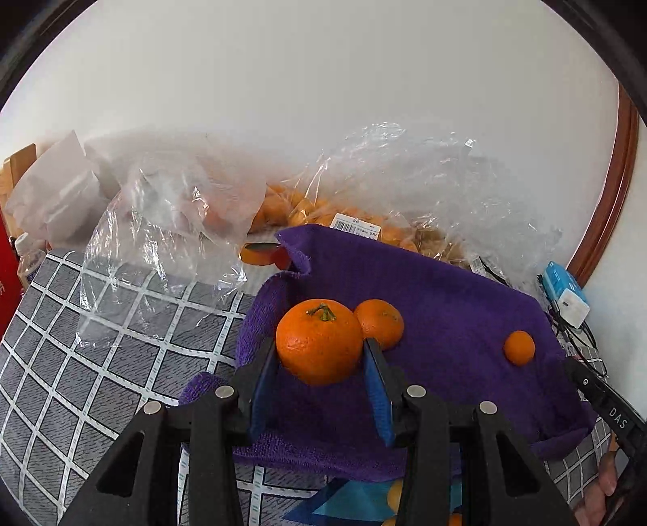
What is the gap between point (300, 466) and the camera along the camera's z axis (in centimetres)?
10.1

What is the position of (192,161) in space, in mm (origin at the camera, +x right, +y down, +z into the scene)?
(-139, -131, 223)

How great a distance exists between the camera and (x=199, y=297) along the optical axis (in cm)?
18.4

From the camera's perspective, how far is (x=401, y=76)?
246 mm

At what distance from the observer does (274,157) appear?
0.331 metres

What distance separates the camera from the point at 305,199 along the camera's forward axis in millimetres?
294

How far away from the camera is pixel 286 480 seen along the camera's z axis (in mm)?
106

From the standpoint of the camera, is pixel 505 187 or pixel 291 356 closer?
pixel 291 356

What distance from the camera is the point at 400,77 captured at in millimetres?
248

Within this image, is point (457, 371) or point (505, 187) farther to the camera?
point (505, 187)

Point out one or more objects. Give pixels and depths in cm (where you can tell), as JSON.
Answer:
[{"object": "purple towel", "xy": [444, 292], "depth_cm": 25.5}, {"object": "smaller orange", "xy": [380, 323], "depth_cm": 17.3}, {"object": "bottle", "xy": [28, 262]}, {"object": "large stemmed tangerine", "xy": [319, 342], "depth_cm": 10.0}]

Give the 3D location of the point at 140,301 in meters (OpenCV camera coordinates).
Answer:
(-0.148, 0.017, 0.166)

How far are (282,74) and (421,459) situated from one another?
1.312ft

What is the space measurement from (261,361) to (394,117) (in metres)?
0.354

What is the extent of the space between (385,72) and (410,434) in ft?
1.275

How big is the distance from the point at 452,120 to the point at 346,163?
18.8cm

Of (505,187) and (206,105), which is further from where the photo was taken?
(505,187)

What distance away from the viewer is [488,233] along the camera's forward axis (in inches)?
12.22
